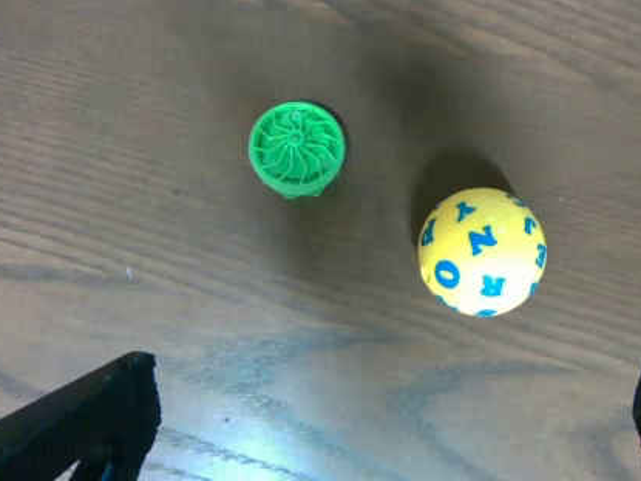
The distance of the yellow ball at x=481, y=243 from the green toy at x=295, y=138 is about 115 mm.
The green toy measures 52 mm across.
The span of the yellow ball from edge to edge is 62 mm.
